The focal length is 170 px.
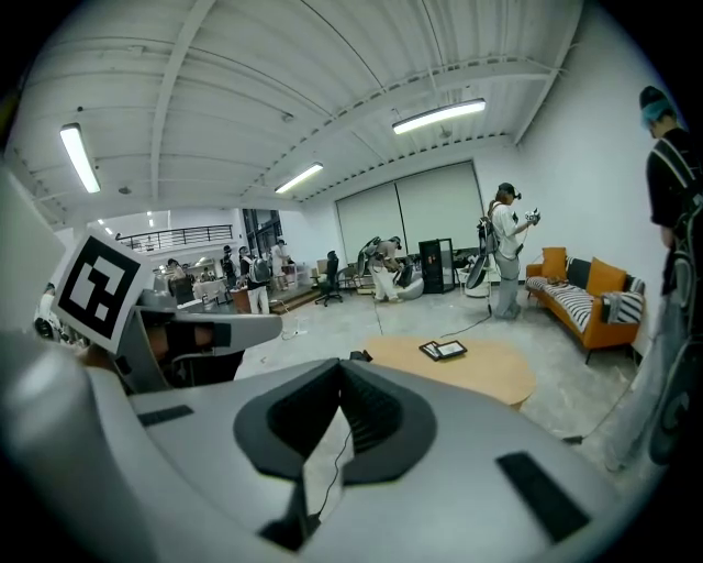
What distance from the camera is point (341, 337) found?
81.89 inches

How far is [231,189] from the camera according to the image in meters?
2.706

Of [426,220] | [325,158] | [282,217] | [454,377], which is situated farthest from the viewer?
[282,217]

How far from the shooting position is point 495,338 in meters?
1.275

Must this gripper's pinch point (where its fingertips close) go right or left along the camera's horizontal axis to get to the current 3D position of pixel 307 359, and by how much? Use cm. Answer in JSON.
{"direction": "left", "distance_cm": 40.0}

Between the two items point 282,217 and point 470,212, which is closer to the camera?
point 470,212

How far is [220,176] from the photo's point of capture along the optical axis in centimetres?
215.2

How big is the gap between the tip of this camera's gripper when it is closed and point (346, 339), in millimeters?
1996

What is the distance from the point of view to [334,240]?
437.7 centimetres

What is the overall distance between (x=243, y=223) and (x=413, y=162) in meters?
6.561

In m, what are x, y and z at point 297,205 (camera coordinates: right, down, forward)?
(-1.349, -2.211, 4.407)

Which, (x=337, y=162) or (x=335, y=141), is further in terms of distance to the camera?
(x=337, y=162)

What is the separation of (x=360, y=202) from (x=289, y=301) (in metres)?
3.009

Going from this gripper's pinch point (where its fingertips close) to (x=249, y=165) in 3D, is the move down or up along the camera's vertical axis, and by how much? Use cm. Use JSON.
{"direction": "up", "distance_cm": 199.1}

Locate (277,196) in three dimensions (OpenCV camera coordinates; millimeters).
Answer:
(-1664, -2142, 3703)

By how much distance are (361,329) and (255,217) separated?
6.195m

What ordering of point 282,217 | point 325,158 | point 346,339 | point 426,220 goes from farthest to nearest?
point 282,217, point 426,220, point 325,158, point 346,339

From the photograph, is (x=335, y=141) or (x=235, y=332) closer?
(x=235, y=332)

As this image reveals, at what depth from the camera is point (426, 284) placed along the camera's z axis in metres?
3.048

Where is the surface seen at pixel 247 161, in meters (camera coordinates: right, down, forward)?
(-1.527, -1.919, 2.064)

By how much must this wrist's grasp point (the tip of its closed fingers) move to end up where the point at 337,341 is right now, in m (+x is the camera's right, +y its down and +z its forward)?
(-0.074, 0.677, 1.875)

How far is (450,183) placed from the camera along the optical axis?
2.768 metres

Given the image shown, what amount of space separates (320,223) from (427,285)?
3.195 m

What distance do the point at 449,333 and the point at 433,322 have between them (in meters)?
0.329

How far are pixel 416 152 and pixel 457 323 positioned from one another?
3.277 meters

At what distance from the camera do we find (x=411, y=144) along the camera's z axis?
241.9 cm

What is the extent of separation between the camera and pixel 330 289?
3.456 meters
